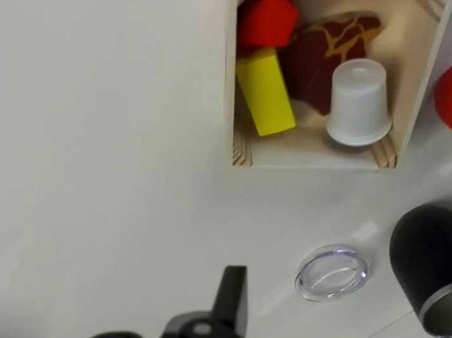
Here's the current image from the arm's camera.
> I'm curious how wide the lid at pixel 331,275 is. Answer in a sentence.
Measured across, the lid at pixel 331,275 comes to 3.1 in.
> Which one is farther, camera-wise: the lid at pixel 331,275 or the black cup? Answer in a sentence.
From the camera's viewpoint, the farther of the lid at pixel 331,275 and the black cup is the lid.
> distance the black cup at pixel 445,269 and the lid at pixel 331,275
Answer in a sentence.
The Euclidean distance from the black cup at pixel 445,269 to the lid at pixel 331,275 measures 5.9 in.
